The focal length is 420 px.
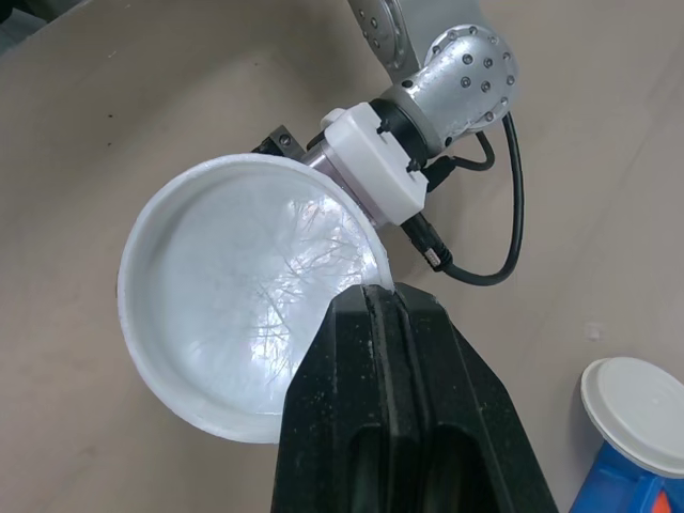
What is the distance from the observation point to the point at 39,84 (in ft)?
0.70

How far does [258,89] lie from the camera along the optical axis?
0.26m

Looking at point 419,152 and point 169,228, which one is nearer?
point 169,228

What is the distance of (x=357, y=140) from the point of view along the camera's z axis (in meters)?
0.14

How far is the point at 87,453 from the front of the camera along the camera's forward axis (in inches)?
8.55

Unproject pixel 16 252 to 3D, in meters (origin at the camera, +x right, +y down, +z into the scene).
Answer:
(-0.166, -0.002, 0.208)

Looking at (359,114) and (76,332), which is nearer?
(359,114)

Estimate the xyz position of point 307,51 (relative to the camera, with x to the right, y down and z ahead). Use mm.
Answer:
(-24, -136, 274)

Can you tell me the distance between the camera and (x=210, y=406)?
0.336 ft

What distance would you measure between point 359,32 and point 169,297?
10.02 inches

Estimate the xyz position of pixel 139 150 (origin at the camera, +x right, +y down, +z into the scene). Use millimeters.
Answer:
(-115, -60, 232)

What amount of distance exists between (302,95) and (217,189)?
0.620 feet

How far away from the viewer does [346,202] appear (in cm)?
10.5

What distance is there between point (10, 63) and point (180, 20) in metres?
0.09

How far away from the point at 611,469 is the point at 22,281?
45.6cm

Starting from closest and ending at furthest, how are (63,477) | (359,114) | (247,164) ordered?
(247,164) < (359,114) < (63,477)

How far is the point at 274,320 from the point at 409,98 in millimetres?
147

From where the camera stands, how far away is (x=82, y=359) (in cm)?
21.8

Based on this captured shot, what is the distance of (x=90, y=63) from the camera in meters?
0.22

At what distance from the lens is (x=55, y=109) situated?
0.22m

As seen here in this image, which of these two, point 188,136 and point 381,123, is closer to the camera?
point 381,123

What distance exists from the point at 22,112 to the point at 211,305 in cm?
18.6

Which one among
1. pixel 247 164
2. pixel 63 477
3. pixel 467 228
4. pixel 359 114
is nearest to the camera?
pixel 247 164
